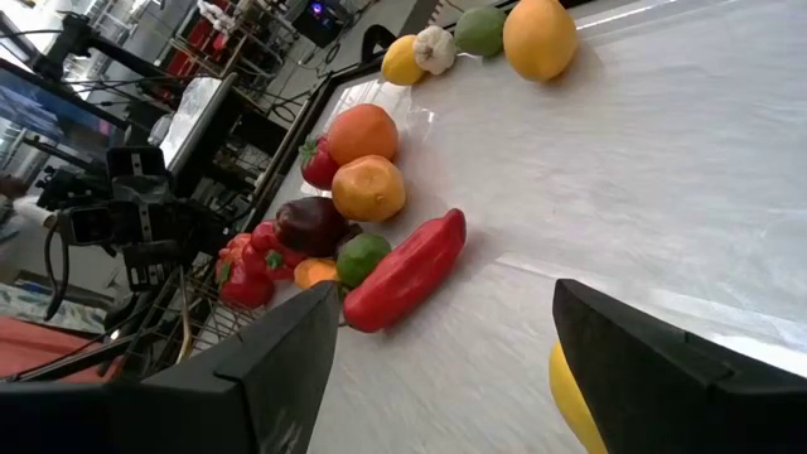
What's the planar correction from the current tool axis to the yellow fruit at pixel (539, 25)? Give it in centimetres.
Right: 8.1 centimetres, then up: 9.1 centimetres
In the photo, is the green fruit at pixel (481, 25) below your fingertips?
No
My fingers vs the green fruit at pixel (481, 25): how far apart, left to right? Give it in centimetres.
Right: 5.5 centimetres
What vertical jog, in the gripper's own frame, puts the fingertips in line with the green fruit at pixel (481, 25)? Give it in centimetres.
Up: 10.2 centimetres
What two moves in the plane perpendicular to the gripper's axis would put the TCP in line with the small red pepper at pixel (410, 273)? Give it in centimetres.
Left: 1.1 centimetres, then down: 8.0 centimetres
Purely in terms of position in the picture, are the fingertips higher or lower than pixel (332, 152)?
Lower
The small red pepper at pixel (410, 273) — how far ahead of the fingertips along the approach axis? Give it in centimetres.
17.7 centimetres
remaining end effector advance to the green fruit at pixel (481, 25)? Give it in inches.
12.8 inches
